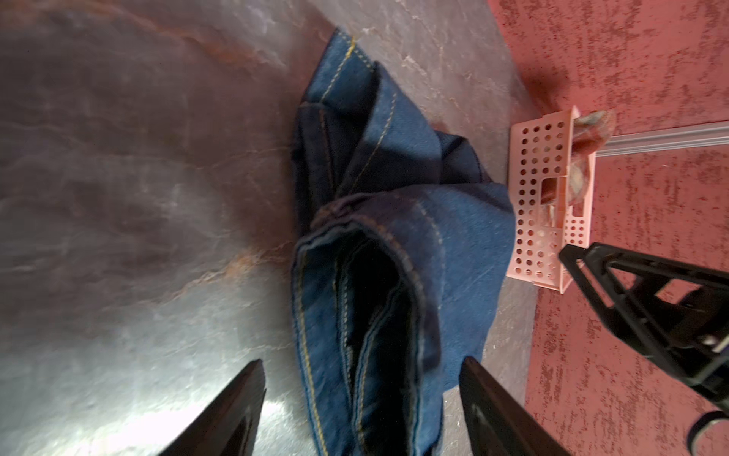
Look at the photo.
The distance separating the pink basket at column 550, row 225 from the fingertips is 16.0 inches.
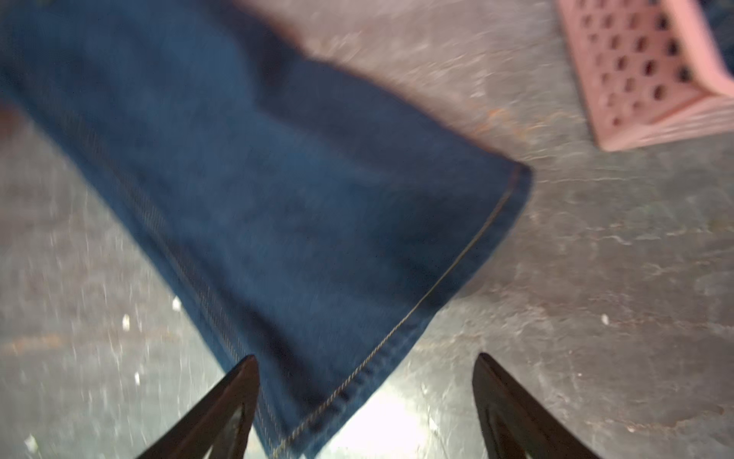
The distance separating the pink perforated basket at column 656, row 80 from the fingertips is 8.5 inches.
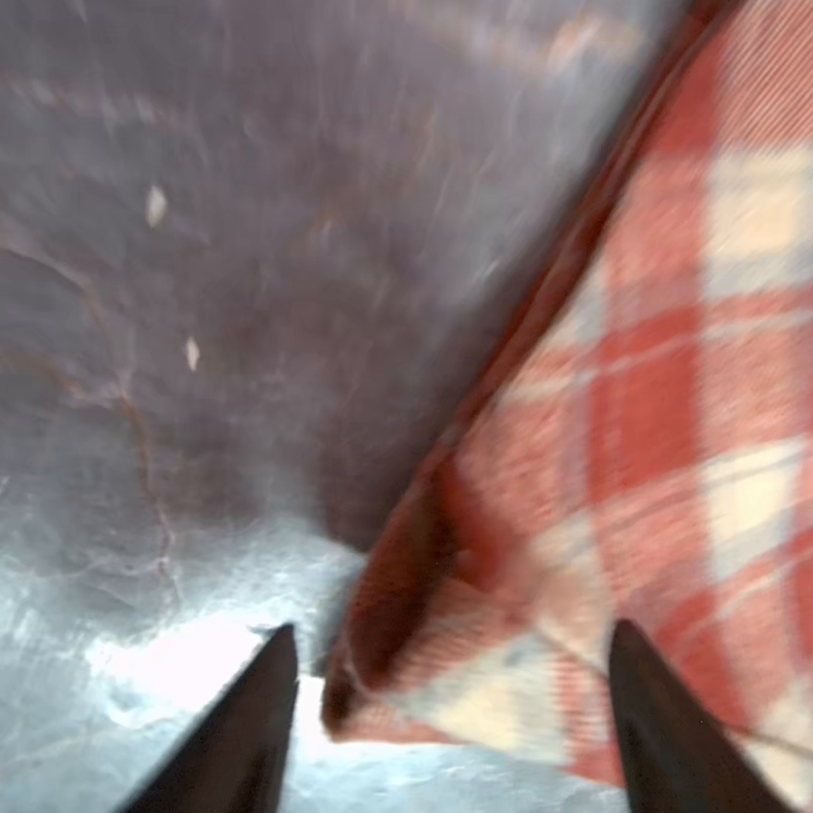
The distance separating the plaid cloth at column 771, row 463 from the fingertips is 5.6 inches.
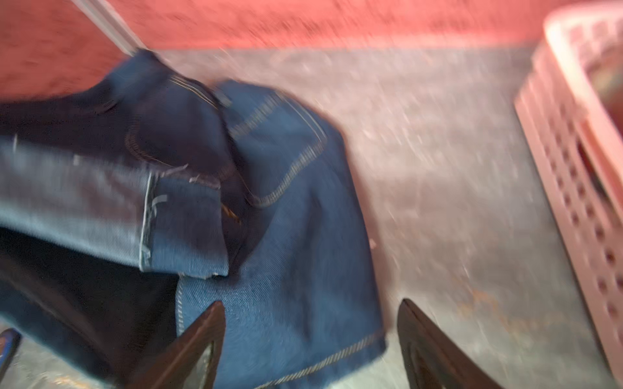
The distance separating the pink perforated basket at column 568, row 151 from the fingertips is 9.5 inches.
